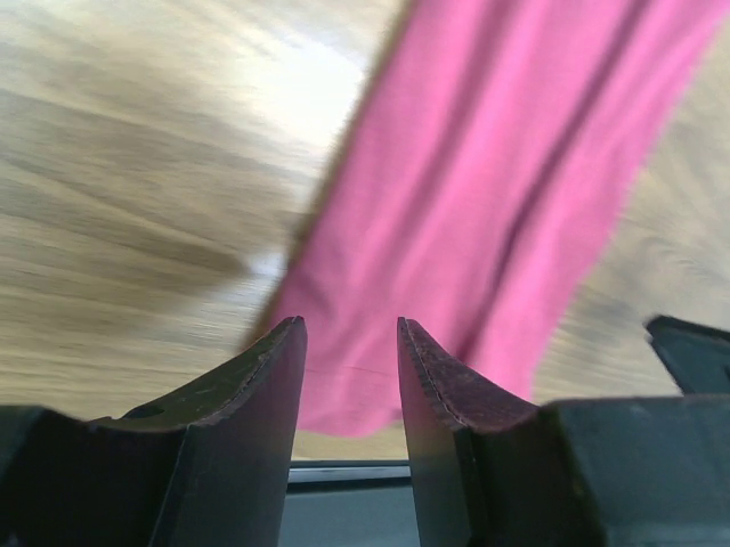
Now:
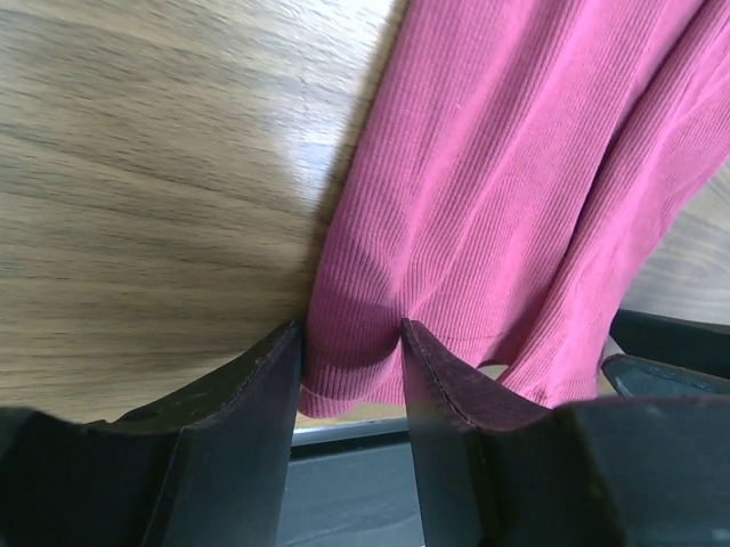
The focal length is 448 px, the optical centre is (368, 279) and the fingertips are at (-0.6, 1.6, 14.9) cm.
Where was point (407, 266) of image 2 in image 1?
[351, 309]
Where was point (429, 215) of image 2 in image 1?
[372, 270]
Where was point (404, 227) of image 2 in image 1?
[352, 276]
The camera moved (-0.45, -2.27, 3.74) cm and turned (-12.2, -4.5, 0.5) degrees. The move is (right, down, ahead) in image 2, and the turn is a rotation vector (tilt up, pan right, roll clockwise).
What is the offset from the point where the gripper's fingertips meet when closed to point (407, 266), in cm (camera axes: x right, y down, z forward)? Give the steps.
In image 1: (351, 309)
Lens distortion: small
Without the rotation = (351, 309) rotated by (12.2, 4.5, -0.5) degrees = (386, 213)
Disparity in y = 213 − 266 = -53 px
Pixels from centre = 213 − 279 = -66 px
Depth = (focal length × move down − pixels from centre × move ahead) / disparity = (448 × (-2.27) − (-66) × 3.74) / (-53) = (-1016.96 − (-246.84)) / (-53) = -770.12 / (-53) = 14.5 cm
Right of the camera = (x − centre x) × depth / focal length = (407 − 368) × 14.5 / 448 = 1.3 cm
Down from the camera = (y − centre y) × depth / focal length = (266 − 279) × 14.5 / 448 = -0.4 cm
Offset = (right, down, depth) − fingertips = (1.3, -0.4, 14.5) − (-0.6, 1.6, 14.9) = (1.9, -2.0, -0.4) cm
Between the fingers? maybe
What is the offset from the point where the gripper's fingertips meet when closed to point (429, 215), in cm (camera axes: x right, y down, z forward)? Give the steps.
In image 1: (372, 270)
Lens distortion: small
Without the rotation = (372, 270) rotated by (12.2, 4.5, -0.5) degrees = (408, 172)
Disparity in y = 172 − 215 = -43 px
Pixels from centre = 172 − 279 = -107 px
Depth = (focal length × move down − pixels from centre × move ahead) / disparity = (448 × (-2.27) − (-107) × 3.74) / (-43) = (-1016.96 − (-400.18)) / (-43) = -616.78 / (-43) = 14.3 cm
Right of the camera = (x − centre x) × depth / focal length = (429 − 368) × 14.3 / 448 = 1.9 cm
Down from the camera = (y − centre y) × depth / focal length = (215 − 279) × 14.3 / 448 = -2.0 cm
Offset = (right, down, depth) − fingertips = (1.9, -2.0, 14.3) − (-0.6, 1.6, 14.9) = (2.5, -3.6, -0.6) cm
Between the fingers? no
